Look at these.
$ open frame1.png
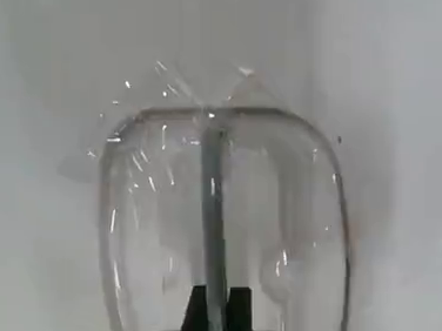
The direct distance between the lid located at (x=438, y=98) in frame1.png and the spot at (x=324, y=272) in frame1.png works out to 0.074 meters.
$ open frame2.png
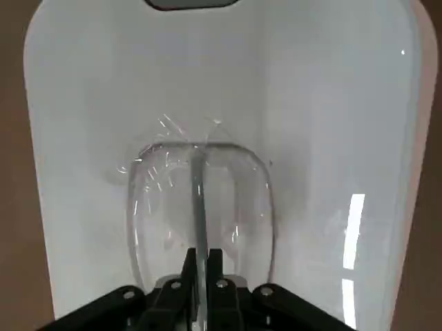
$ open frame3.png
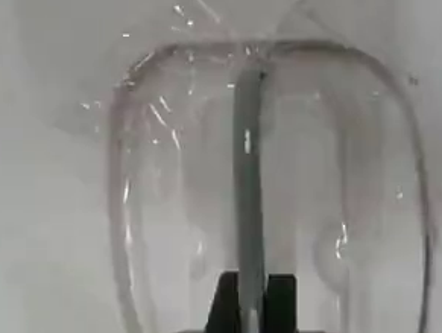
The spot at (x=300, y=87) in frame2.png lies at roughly 0.151 meters from the camera.
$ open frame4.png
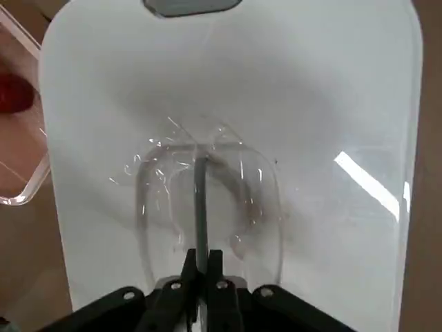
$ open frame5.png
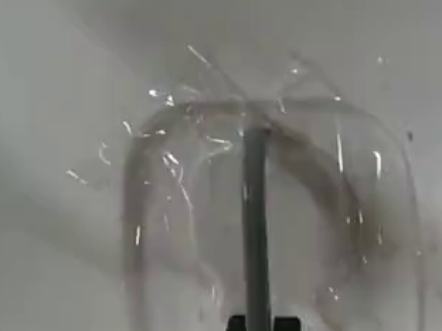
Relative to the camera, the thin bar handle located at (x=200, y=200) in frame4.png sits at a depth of 0.170 meters.
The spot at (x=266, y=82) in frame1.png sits 0.156 meters from the camera.
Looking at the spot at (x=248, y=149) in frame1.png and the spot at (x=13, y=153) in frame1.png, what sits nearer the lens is the spot at (x=248, y=149) in frame1.png.
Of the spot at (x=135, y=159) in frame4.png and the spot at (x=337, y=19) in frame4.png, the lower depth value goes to the spot at (x=337, y=19) in frame4.png.
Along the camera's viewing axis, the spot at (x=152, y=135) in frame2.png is 0.169 meters out.
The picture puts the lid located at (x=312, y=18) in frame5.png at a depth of 0.160 meters.
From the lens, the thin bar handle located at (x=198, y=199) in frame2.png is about 0.172 meters away.
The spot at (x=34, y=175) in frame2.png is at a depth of 0.188 meters.
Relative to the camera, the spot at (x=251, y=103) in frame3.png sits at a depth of 0.180 meters.
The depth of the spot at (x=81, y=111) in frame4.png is 0.173 meters.
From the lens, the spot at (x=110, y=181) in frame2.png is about 0.179 meters away.
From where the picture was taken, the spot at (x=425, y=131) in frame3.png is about 0.172 meters away.
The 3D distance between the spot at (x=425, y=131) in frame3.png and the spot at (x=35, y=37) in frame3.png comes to 0.126 meters.
